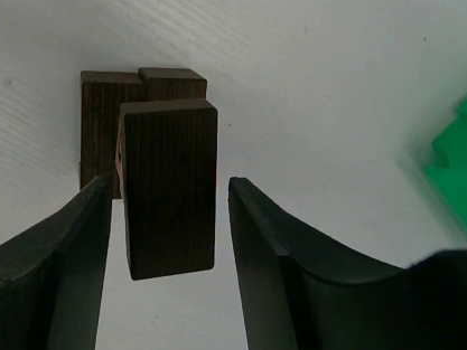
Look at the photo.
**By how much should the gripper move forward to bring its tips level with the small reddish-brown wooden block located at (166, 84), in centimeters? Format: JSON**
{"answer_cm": 6}

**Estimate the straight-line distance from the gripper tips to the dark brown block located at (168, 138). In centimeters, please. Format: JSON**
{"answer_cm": 3}

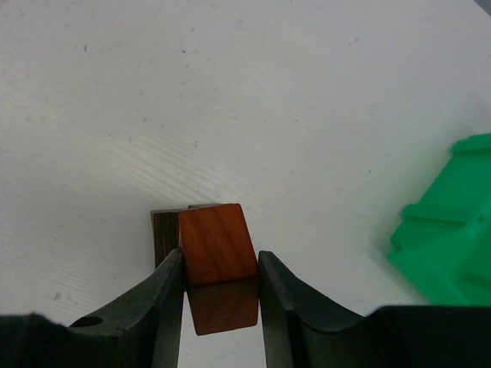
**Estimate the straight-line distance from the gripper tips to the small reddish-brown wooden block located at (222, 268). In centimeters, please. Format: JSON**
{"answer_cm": 2}

